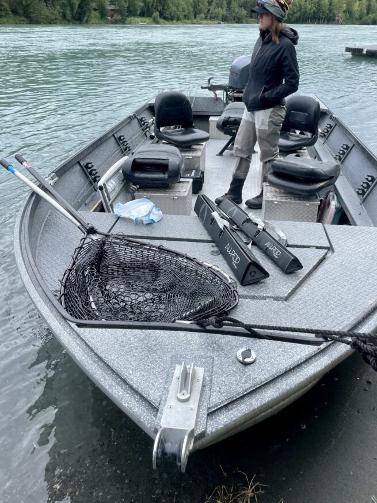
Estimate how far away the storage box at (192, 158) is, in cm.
472.7
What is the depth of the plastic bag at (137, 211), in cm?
284.6
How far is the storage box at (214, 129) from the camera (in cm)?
635.5
